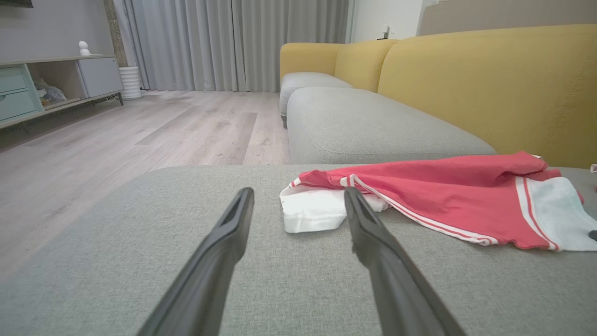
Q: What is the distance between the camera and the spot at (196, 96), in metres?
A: 2.913 metres
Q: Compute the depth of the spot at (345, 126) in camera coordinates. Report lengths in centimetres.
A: 68.2 centimetres
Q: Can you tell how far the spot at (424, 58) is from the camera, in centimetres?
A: 105.8 centimetres
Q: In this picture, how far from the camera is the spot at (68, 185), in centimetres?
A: 100.3 centimetres
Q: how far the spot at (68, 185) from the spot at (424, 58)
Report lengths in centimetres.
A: 176.2 centimetres
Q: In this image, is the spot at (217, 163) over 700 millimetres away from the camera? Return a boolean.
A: True
